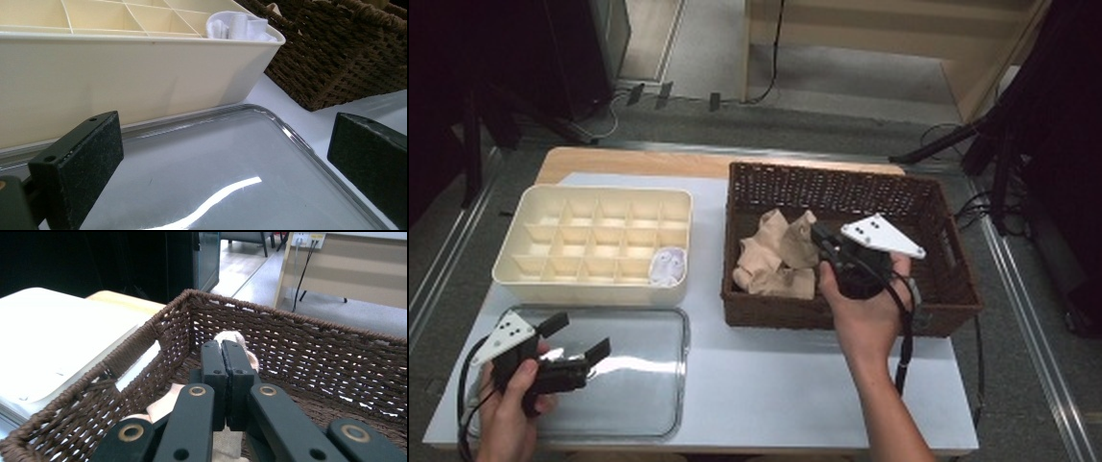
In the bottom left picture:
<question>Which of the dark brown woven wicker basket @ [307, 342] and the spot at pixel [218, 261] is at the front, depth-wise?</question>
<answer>the dark brown woven wicker basket @ [307, 342]</answer>
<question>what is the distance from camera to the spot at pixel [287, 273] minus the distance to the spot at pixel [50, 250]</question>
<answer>~327 mm</answer>
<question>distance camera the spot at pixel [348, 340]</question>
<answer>~242 mm</answer>
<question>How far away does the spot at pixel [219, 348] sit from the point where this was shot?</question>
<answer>~105 mm</answer>
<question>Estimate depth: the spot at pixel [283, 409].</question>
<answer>~62 mm</answer>
